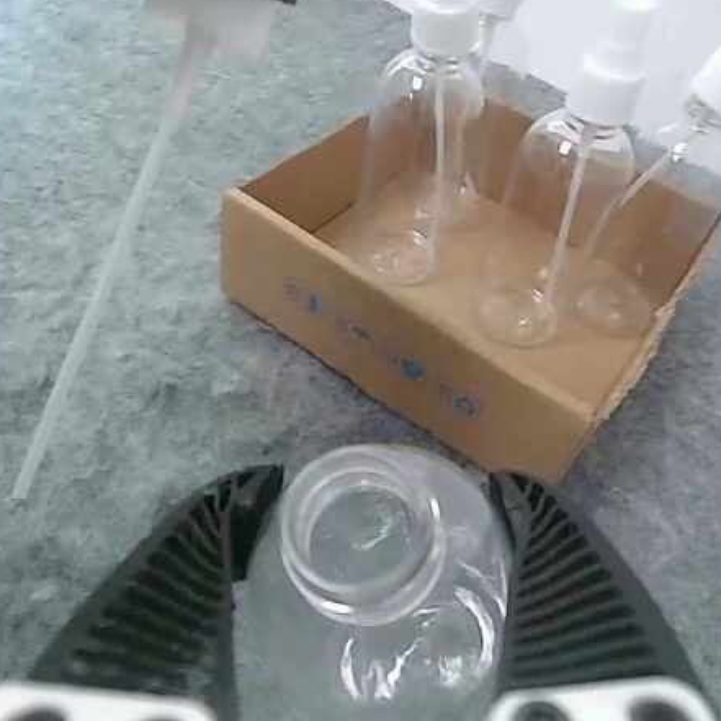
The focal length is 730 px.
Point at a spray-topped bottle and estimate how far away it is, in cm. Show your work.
Position in the image: (427, 108)
Opposite edges: (376, 95), (475, 120)
Span in pixels = √((475 - 376)² + (120 - 95)²) = 102 px
Physical span ≈ 4.0 cm
Distance = focal length × physical span / span in pixels = 730 × 4.0 / 102 = 28.6 cm
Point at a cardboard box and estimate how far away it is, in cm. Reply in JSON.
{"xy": [522, 409], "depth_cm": 24.0}
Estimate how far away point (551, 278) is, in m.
0.319
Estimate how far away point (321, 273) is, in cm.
26.3
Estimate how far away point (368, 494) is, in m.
0.119
